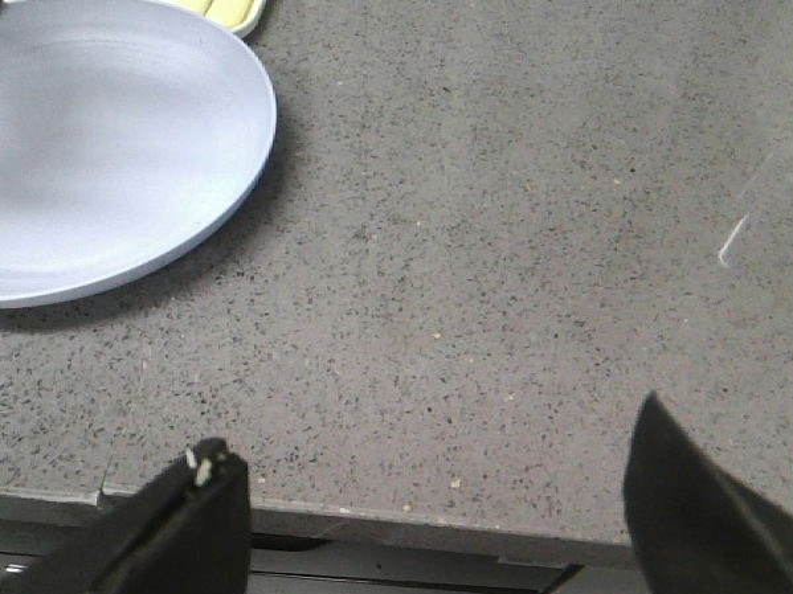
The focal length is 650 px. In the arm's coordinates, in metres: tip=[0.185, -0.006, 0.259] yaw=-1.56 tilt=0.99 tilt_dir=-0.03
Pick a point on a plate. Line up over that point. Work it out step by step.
Plate: pixel (139, 109)
Where the gripper would land: below the image
Gap right in the image ≈ -0.160 m
Gap up in the image ≈ 0.274 m
Image right, in the arm's axes = (cos(yaw), sin(yaw)) = (cos(-1.56), sin(-1.56)) = (0.011, -1.000)
Image up, in the arm's axes = (-sin(yaw), cos(yaw)) = (1.000, 0.011)
Move = gap right × image right + gap up × image up = -0.160 × (0.011, -1.000) + 0.274 × (1.000, 0.011) = (0.272, 0.163) m
Goal = tip + move = (0.185, -0.006) + (0.272, 0.163) = (0.457, 0.157) m
Length of the move = √(0.272² + 0.163²) = 0.317 m
Lined up already (within 0.02 m)? 0.317 ≥ 0.02, so no
